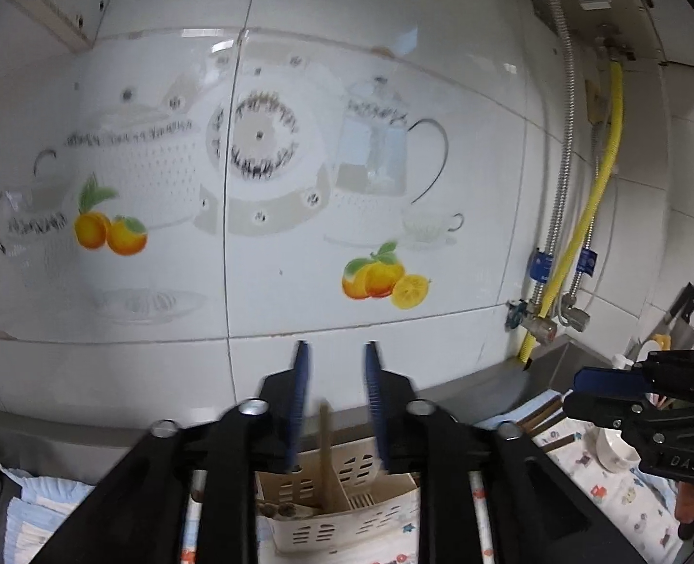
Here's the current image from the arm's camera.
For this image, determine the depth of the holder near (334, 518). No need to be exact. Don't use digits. Seven inches
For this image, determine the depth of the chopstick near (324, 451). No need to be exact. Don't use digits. Nine inches
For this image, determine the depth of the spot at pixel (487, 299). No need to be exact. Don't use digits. Fourteen inches
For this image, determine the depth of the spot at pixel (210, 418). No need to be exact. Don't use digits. Ten inches
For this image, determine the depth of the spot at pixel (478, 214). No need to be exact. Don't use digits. Twelve inches
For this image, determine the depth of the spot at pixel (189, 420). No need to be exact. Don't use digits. Ten inches
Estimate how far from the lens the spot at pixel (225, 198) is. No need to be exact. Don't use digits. Eight inches
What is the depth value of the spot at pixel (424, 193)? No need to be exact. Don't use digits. Ten inches
